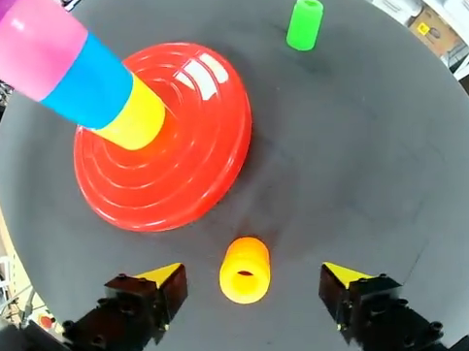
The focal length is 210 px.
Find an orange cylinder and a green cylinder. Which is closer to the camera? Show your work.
Orange cylinder: at (245, 271), depth ≈ 10.4 cm
Green cylinder: at (307, 30), depth ≈ 13.4 cm
Comparison: 10.4 < 13.4
Closer to the camera: orange cylinder
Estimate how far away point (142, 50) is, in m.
0.136
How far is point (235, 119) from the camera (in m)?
0.134
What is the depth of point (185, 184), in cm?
13.2
